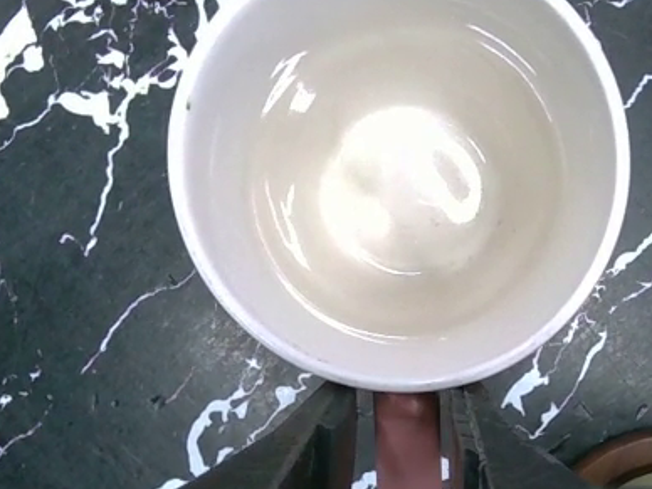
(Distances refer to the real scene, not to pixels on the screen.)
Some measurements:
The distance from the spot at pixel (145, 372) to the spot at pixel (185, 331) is 0.019 m.
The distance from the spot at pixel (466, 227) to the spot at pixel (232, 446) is 0.134 m.
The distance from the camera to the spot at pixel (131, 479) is 0.250 m.
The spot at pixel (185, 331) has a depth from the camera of 0.248 m.
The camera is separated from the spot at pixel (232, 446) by 0.246 m.
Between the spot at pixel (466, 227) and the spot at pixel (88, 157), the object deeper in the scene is the spot at pixel (88, 157).
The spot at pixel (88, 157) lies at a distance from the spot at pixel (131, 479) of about 0.107 m.
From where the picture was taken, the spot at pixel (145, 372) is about 0.250 m away.
